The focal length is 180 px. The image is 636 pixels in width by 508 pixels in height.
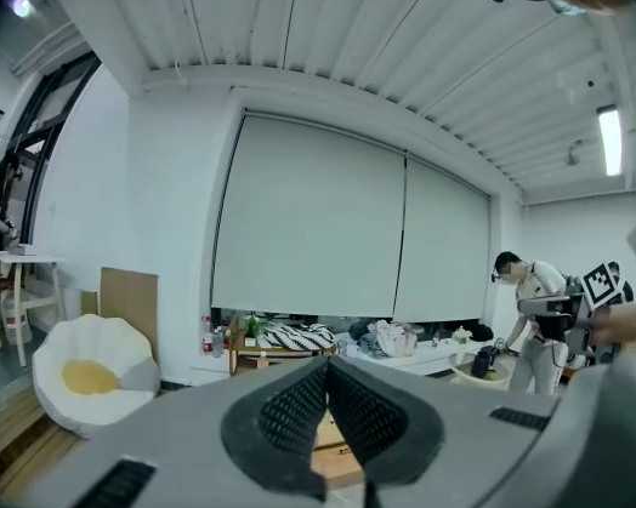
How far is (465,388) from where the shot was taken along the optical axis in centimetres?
5.3

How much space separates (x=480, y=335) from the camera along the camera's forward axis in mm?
1827

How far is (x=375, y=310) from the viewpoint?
5.638ft

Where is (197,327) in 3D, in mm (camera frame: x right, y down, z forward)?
(-933, 548, 1203)

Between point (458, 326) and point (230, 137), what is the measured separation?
3.467 metres

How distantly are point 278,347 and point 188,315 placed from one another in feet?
2.520

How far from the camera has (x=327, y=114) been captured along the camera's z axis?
156.8cm

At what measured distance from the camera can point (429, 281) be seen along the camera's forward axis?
1.864 m

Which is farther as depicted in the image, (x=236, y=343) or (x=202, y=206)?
(x=202, y=206)

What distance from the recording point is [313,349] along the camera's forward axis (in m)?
1.057

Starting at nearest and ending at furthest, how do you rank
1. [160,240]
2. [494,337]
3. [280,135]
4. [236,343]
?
[236,343] → [160,240] → [280,135] → [494,337]

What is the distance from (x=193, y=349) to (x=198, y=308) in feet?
1.151

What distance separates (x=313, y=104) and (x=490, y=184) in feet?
8.504

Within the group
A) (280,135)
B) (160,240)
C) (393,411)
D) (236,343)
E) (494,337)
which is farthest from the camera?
(494,337)

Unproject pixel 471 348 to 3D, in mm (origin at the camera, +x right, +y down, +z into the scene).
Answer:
(1965, 1182, 1714)

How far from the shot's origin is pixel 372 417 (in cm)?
6.1

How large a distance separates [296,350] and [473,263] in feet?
8.365

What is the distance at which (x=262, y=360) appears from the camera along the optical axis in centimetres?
93.5

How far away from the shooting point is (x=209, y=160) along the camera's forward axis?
4.153ft

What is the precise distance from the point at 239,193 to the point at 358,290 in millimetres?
1388

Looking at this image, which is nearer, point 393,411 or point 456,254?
point 393,411

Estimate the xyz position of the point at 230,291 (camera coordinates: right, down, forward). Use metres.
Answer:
(-0.749, 0.309, 1.459)
